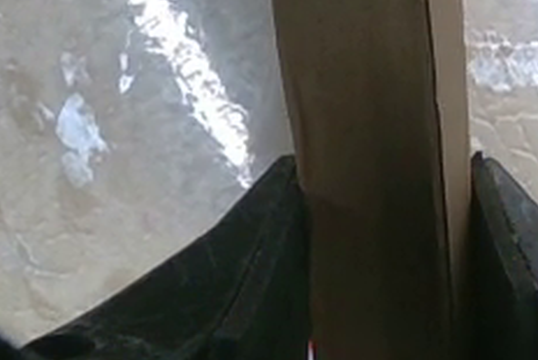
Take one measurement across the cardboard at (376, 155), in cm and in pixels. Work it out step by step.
True size ≈ 2.2 cm
Edges: (300, 161), (466, 150)
Size in pixels = √((466 − 300)² + (161 − 150)²) = 166 px
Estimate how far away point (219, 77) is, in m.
0.204
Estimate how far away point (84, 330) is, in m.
0.079
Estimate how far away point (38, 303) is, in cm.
21.3
